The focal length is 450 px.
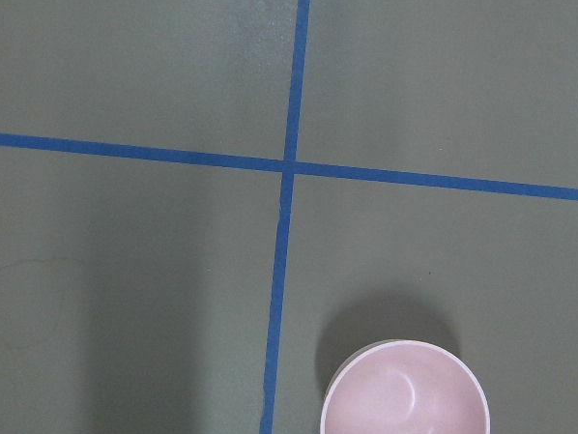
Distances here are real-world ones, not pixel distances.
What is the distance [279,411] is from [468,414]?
14.6 cm

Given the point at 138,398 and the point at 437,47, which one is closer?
the point at 138,398

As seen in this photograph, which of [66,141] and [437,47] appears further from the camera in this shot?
[437,47]

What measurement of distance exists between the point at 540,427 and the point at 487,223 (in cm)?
17.9

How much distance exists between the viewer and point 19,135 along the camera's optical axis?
355mm

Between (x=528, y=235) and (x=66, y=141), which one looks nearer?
(x=66, y=141)

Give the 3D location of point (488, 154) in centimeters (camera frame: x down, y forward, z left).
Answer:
(-5.4, 38.1, -17.1)

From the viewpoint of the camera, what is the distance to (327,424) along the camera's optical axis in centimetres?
34.4

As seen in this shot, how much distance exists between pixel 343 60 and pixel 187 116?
13.9 cm

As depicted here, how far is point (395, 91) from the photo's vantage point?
1.237 feet

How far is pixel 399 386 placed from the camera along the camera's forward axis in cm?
36.7

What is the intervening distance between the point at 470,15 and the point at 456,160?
0.127 meters

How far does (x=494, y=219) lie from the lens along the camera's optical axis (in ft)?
1.248

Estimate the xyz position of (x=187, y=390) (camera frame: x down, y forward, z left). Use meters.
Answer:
(0.139, 0.359, 0.081)

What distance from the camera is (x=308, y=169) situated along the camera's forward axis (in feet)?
1.216

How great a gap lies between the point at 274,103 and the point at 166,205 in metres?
0.121

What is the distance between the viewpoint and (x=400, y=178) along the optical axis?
1.232 ft

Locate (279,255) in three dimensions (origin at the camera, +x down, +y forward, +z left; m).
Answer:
(0.032, 0.367, 0.008)

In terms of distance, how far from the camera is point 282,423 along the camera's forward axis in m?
0.364

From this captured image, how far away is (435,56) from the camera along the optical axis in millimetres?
380

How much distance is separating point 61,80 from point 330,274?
10.59 inches
